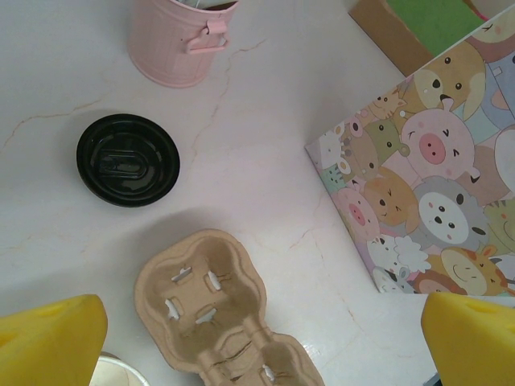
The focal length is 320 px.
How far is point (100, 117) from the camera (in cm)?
31.1
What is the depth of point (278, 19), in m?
0.445
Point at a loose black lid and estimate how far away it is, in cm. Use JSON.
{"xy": [127, 159], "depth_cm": 30.3}
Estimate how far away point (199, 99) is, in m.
0.361
